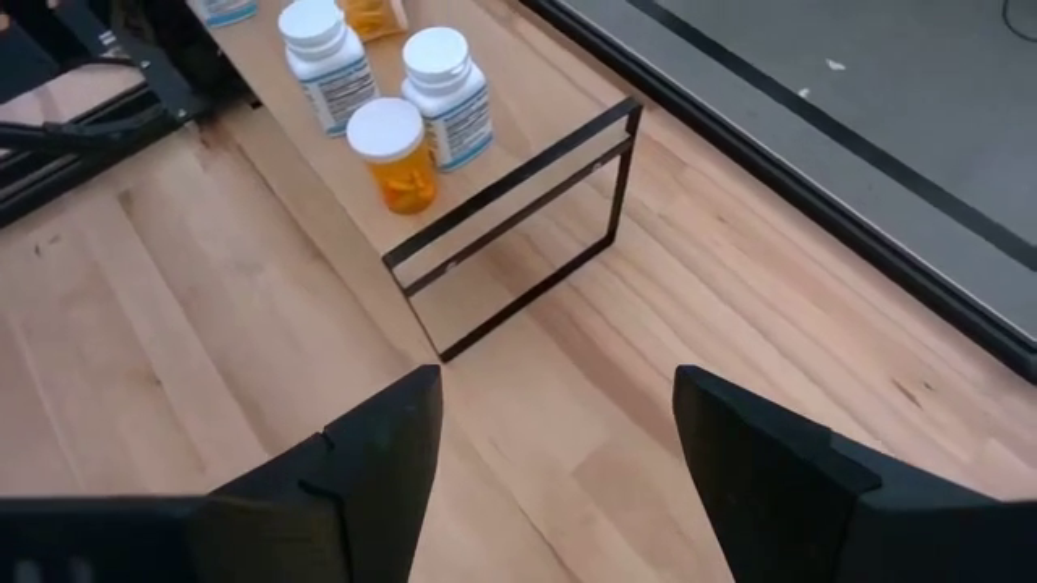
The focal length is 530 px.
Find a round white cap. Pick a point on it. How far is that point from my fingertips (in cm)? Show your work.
Where the fingertips would meet: at (566, 385), depth ≈ 10.9 cm
Round white cap: at (438, 46), depth ≈ 31.4 cm
Ahead = object depth - fingertip depth = 31.4 - 10.9 = 20.5 cm
Right of the fingertips ≈ -5.6 cm
Down from the fingertips ≈ -16.7 cm
Straight-line distance = √(ahead² + right² + down²) = √(20.5² + (-5.6)² + (-16.7)²) = 27.0 cm
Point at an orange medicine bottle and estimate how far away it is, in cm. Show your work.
Location: (386, 127)
Opposite edges: (368, 102), (429, 203)
Apparent span = √((429 - 368)² + (203 - 102)²) = 118 px
Actual span ≈ 7.4 cm
Distance = focal length · actual span / apparent span = 530 · 7.4 / 118 = 33.2 cm
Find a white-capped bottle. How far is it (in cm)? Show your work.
Location: (326, 54)
Opposite edges: (299, 78), (362, 44)
Apparent span = √((362 - 299)² + (78 - 44)²) = 72 px
Actual span ≈ 4.7 cm
Distance = focal length · actual span / apparent span = 530 · 4.7 / 72 = 34.6 cm
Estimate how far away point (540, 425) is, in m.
0.444
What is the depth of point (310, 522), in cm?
5.2
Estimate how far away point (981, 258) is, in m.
1.385
